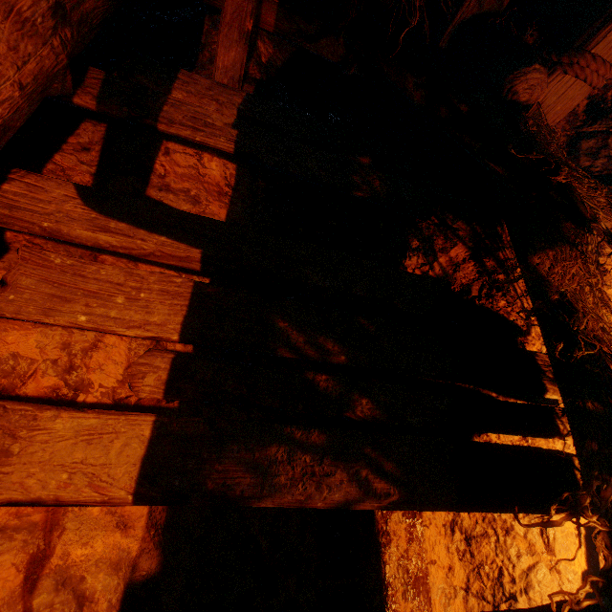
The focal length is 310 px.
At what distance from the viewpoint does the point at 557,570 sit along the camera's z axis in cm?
162

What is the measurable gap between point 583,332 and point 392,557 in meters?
1.31

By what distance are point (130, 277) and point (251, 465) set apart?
770mm

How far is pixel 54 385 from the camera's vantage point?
1.01 metres

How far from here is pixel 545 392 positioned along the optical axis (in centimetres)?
155

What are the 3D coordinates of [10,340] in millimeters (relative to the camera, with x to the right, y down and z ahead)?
(-963, 114, 996)

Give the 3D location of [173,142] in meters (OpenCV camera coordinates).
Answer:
(-0.69, -0.86, 1.60)

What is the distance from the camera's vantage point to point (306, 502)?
3.25 feet

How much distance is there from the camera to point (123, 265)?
130 cm

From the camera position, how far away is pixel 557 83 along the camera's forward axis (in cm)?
195

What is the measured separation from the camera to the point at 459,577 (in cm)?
162

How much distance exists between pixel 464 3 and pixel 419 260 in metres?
1.68

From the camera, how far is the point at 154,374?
999 millimetres

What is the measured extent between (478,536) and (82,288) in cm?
224

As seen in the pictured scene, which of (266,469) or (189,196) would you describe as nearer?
(266,469)

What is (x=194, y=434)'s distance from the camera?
3.14 ft

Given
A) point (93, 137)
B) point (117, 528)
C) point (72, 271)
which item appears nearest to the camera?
point (117, 528)

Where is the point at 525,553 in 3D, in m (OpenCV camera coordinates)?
(1.17, 1.31, 1.63)

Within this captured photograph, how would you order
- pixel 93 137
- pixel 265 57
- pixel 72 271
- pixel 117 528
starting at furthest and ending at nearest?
pixel 265 57 → pixel 93 137 → pixel 72 271 → pixel 117 528

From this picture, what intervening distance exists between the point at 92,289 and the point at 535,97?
2718 mm

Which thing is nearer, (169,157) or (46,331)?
(46,331)

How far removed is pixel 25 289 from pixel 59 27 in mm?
1080
